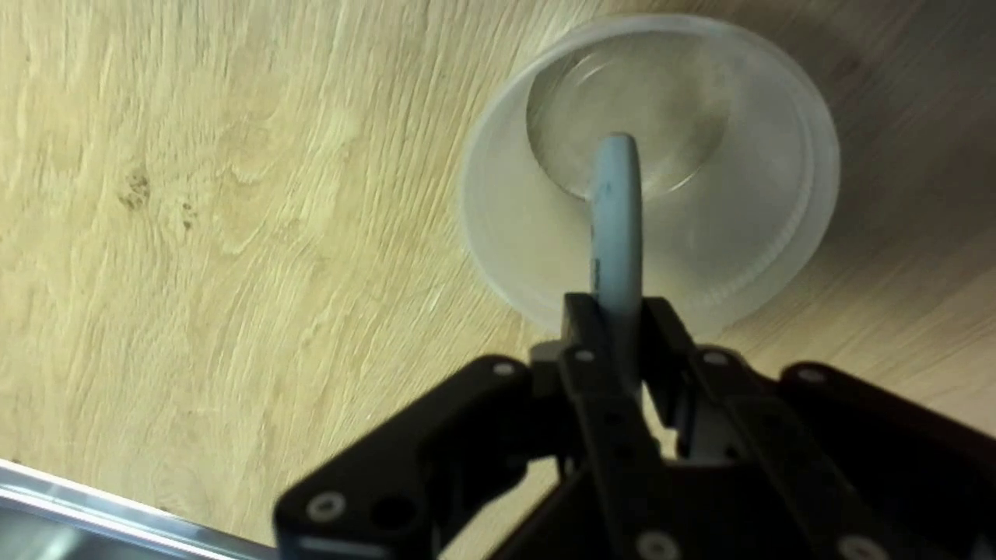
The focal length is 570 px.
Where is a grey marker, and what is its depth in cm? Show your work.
Pixel: (617, 201)
Opposite edges: (591, 267), (641, 267)
Size in pixels = 641 − 591 = 50 px
Real size ≈ 1.4 cm
Depth = focal length × real size ÷ size in pixels = 570 × 1.4 ÷ 50 = 16.0 cm
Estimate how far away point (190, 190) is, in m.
0.275
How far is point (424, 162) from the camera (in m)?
0.252
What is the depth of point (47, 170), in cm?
27.9
